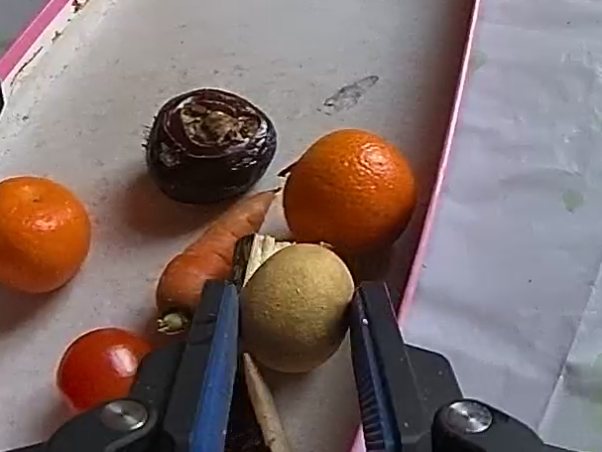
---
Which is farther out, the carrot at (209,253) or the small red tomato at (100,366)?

the carrot

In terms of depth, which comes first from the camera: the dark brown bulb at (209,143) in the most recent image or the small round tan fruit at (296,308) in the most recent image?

the small round tan fruit

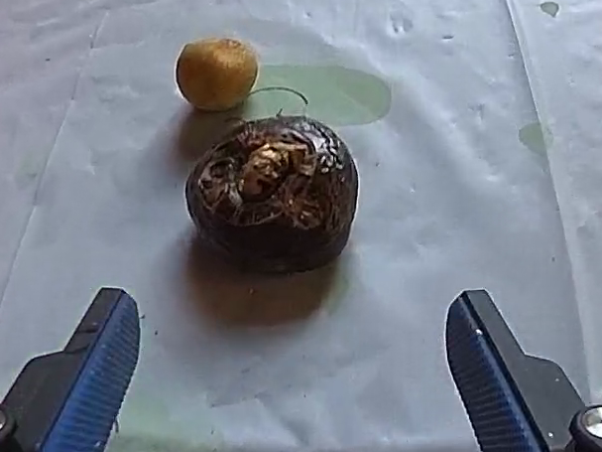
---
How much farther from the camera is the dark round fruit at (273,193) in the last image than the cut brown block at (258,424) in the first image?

0.027 m

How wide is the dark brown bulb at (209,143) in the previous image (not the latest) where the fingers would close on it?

around 0.044 m

